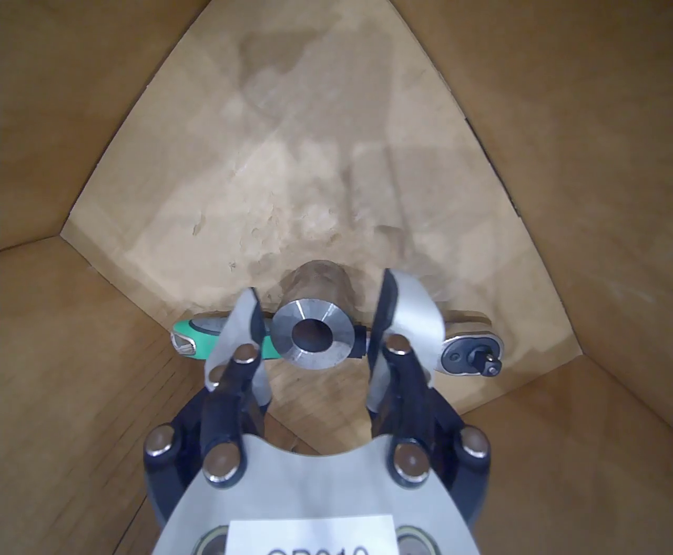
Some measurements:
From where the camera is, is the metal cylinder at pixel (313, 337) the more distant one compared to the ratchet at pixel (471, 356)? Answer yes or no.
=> No.
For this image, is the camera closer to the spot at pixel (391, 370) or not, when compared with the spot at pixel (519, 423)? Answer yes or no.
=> Yes.
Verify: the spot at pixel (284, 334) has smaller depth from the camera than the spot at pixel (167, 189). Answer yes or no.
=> Yes.
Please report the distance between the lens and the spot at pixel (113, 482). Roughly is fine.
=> 114 mm.
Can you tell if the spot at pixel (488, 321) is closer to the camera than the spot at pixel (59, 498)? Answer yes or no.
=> No.
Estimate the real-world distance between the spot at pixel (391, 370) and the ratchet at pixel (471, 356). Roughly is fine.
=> 97 mm.
